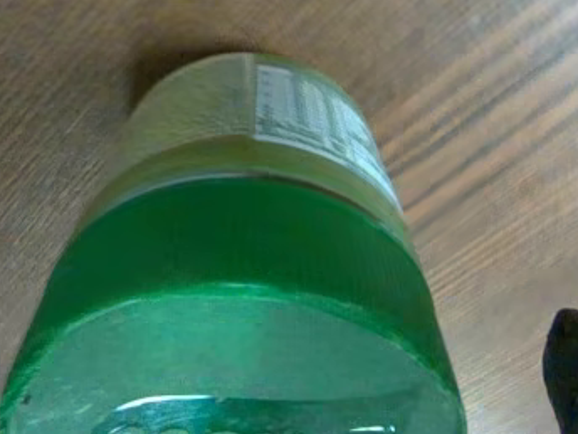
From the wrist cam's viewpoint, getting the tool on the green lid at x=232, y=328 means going up.
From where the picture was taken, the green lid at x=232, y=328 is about 7 cm away.
